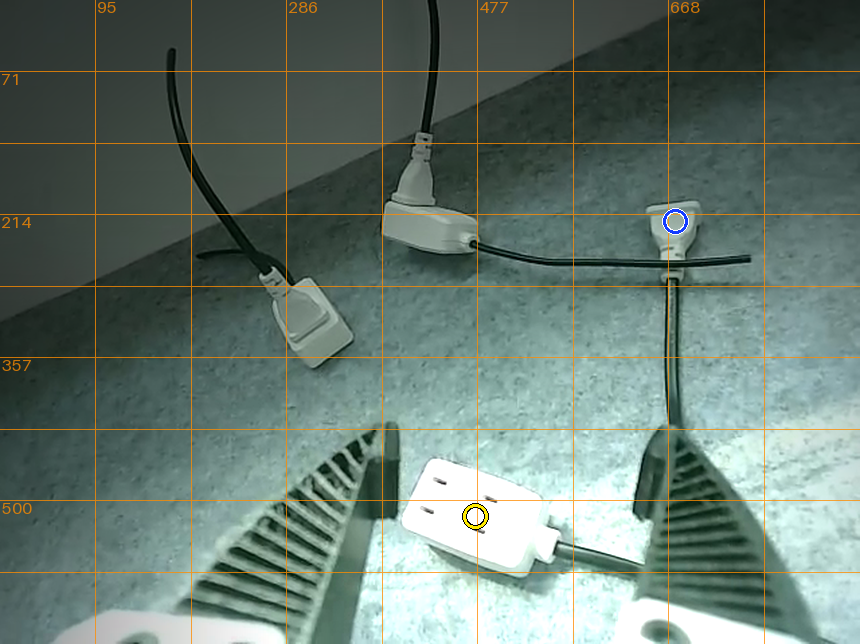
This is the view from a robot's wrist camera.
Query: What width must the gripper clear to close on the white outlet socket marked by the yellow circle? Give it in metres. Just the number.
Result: 0.031
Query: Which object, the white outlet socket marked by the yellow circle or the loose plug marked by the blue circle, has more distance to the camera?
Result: loose plug
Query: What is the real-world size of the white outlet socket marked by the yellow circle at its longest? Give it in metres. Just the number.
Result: 0.055
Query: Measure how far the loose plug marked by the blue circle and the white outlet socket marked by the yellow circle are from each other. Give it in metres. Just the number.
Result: 0.157
